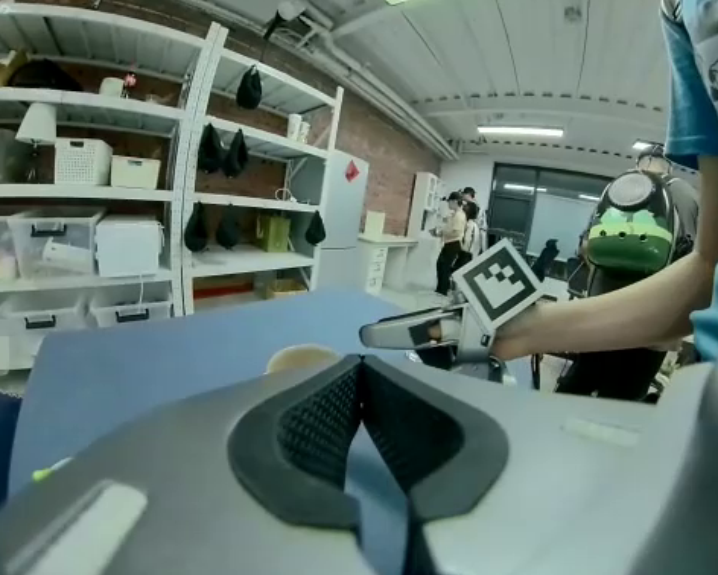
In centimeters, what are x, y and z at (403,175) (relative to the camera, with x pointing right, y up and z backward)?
(75.7, 184.7, -346.9)

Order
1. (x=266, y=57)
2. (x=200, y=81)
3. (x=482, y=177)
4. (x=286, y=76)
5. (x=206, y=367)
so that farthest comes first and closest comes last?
(x=482, y=177) > (x=266, y=57) > (x=286, y=76) > (x=200, y=81) > (x=206, y=367)

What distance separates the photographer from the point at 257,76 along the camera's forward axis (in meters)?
0.897

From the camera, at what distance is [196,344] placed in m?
0.365

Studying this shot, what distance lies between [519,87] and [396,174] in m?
2.115

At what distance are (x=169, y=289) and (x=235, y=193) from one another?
99.8 cm

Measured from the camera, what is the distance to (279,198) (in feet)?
6.520

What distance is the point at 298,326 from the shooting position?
501 millimetres

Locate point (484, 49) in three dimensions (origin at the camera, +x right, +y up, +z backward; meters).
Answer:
(1.235, 2.216, -1.296)

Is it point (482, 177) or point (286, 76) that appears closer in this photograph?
point (286, 76)

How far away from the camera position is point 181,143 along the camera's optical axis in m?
0.822

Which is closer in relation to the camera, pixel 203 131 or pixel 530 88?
pixel 203 131

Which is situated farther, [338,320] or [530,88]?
[530,88]

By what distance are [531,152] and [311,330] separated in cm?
515.9

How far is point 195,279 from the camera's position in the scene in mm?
1594

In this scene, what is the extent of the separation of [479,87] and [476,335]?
3358 mm

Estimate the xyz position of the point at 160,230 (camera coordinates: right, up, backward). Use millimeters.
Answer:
(-986, 243, -903)

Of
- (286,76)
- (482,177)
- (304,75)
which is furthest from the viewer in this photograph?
(482,177)

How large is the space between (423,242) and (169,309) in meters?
3.152

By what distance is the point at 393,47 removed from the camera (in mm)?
1577

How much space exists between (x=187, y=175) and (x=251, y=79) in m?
0.636

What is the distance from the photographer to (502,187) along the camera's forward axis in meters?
3.967

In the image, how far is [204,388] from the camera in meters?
0.287
